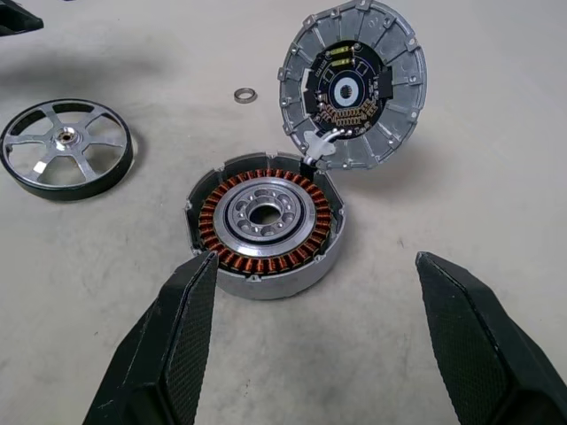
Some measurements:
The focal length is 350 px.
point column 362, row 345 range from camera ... 163 mm
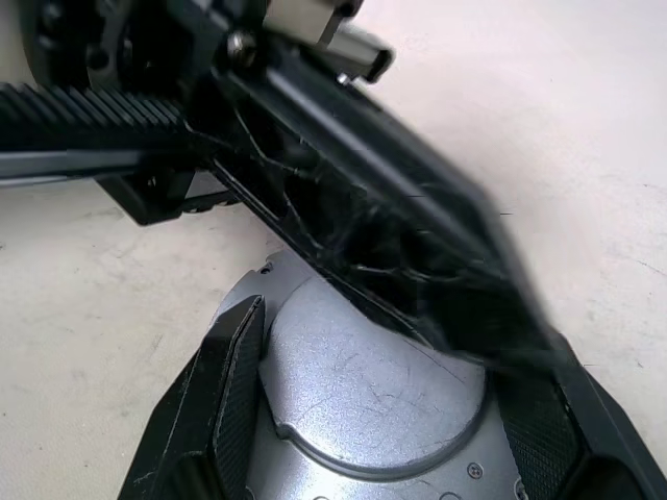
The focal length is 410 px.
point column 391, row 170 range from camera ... 64 mm
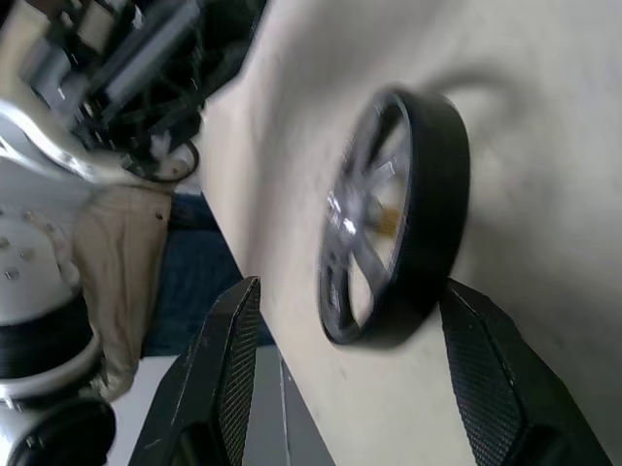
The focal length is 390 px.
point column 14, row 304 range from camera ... 195 mm
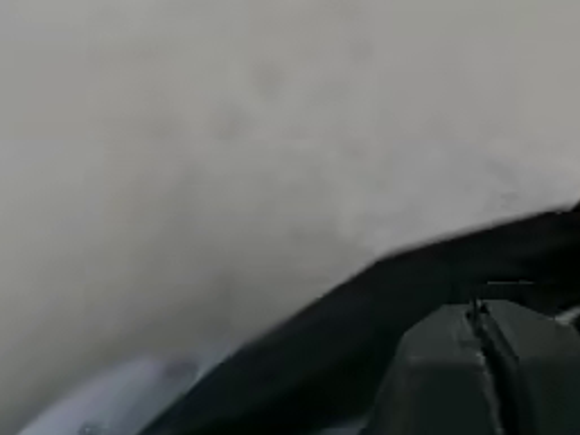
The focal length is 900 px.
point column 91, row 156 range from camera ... 210 mm
